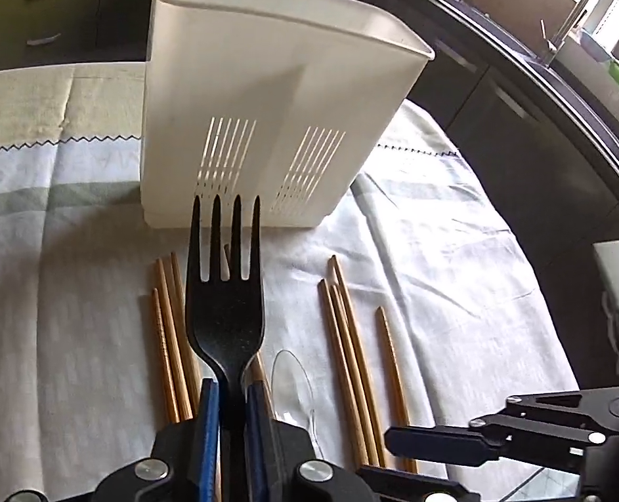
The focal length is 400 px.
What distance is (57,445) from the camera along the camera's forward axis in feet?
0.506

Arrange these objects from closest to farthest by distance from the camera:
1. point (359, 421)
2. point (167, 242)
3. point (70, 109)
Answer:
point (359, 421) → point (167, 242) → point (70, 109)

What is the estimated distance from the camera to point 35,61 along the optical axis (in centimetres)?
125.1

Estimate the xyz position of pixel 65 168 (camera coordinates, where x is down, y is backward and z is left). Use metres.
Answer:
(-0.066, -0.254, 0.176)

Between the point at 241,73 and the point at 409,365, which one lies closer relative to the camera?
the point at 241,73

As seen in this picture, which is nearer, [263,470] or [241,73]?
[263,470]

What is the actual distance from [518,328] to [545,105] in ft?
2.053

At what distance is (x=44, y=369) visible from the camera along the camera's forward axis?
174 millimetres

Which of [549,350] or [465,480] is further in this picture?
[549,350]

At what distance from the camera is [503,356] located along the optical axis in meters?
0.311

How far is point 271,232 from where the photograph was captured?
11.33 inches

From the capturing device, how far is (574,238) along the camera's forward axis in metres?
0.761

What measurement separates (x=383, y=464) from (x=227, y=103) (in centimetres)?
21.7

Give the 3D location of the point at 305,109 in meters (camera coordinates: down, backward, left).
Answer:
(-0.074, -0.202, 0.000)

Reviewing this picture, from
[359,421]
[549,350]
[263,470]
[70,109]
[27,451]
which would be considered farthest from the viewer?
[549,350]

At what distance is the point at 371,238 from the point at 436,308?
7.6 cm

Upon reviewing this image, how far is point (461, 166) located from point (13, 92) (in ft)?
1.602

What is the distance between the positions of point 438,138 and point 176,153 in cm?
37.3

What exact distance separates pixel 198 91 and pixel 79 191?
13.5 centimetres

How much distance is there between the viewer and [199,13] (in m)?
0.140

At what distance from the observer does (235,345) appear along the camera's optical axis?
0.122 metres

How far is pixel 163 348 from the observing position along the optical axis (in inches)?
8.09

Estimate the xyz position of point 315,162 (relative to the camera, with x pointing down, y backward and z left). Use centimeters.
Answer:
(-5.3, -24.1, -0.5)
